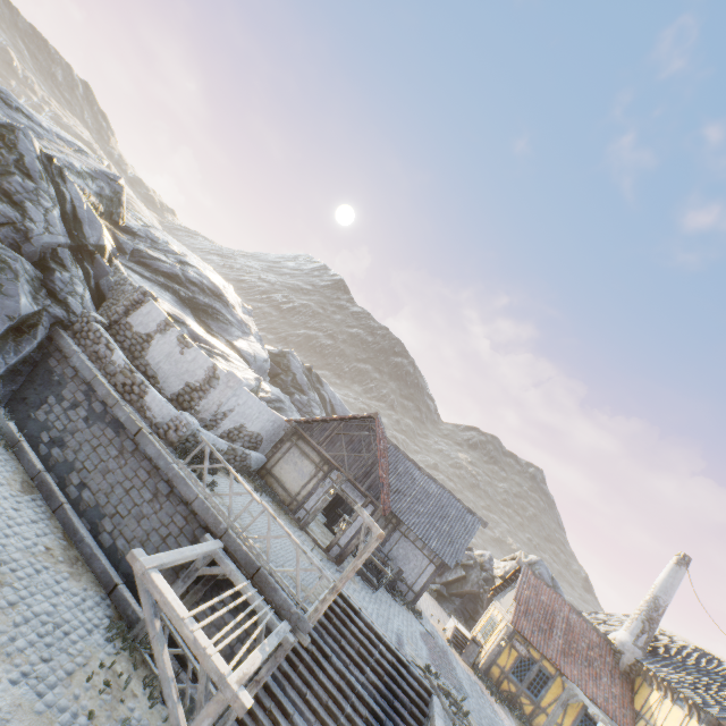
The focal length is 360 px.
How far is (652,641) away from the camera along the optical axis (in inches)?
829

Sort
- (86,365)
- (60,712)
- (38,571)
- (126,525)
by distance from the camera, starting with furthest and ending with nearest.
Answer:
1. (86,365)
2. (126,525)
3. (38,571)
4. (60,712)

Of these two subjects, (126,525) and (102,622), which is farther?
(126,525)

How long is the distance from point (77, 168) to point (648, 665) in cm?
3795

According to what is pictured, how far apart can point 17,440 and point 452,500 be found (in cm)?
2035

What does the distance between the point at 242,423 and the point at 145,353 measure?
472 cm

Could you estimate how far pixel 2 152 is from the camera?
43.5 ft

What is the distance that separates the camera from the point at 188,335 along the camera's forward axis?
68.5ft

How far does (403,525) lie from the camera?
67.0 ft

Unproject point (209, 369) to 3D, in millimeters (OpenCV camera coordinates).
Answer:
(-5912, 240, 13961)

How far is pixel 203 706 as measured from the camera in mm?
6418

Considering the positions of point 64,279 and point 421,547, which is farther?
point 421,547

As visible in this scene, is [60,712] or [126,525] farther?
[126,525]

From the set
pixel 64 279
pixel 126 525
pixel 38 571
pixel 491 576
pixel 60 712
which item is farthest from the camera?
pixel 491 576

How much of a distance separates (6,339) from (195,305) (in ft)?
45.0

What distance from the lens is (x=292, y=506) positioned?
16547 millimetres

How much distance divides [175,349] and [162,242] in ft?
55.1

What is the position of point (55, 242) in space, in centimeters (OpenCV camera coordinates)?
(-1175, -461, 1384)

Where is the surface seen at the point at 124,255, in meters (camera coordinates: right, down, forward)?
(-14.49, -6.51, 22.03)

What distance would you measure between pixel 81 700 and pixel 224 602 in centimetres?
326

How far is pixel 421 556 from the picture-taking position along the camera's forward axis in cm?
1998

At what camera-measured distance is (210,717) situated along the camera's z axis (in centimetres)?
632

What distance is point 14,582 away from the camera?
842cm
